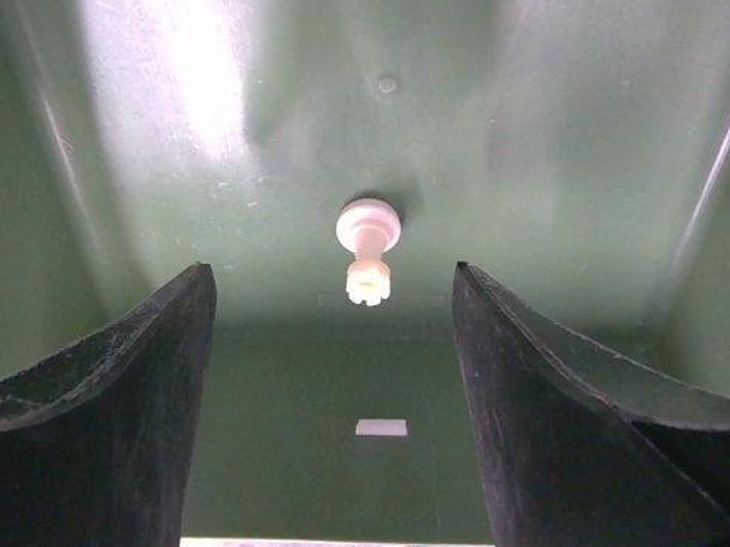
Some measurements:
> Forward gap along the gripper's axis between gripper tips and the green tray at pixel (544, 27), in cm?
4.1 cm
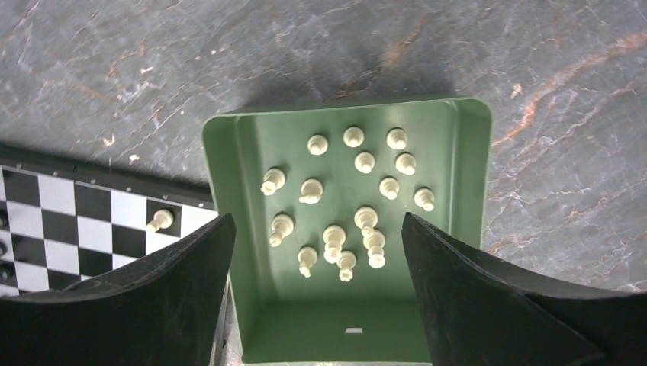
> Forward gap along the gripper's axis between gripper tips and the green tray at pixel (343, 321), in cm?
0.9 cm
